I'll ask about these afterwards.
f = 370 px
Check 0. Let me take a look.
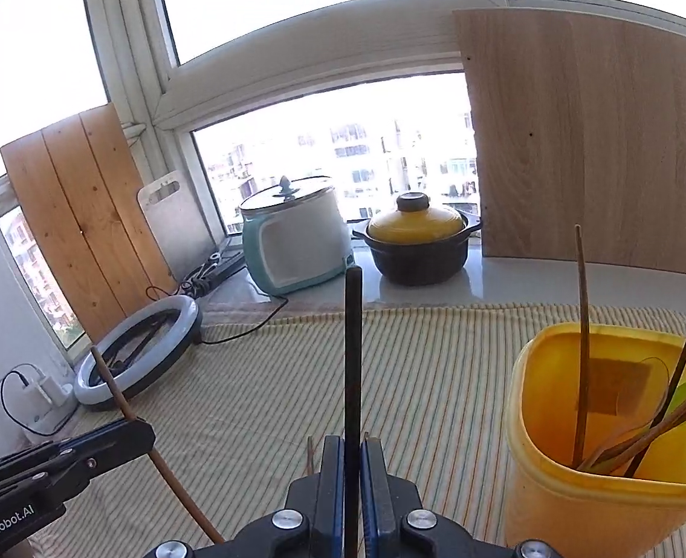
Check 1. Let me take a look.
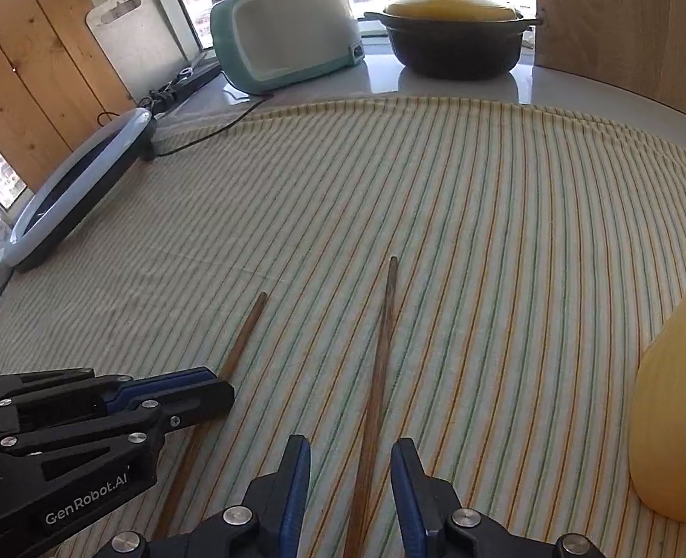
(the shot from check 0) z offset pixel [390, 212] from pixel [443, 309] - 9.8 centimeters
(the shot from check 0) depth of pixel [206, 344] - 52.5 centimeters
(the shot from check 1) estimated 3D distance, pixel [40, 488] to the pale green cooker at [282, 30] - 45.0 centimeters
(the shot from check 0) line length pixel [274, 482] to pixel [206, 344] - 28.4 centimeters
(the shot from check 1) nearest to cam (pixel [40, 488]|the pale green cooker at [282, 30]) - Pixel [40, 488]
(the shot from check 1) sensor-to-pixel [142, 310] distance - 22.7 centimeters
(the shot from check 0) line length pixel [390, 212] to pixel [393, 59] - 26.6 centimeters
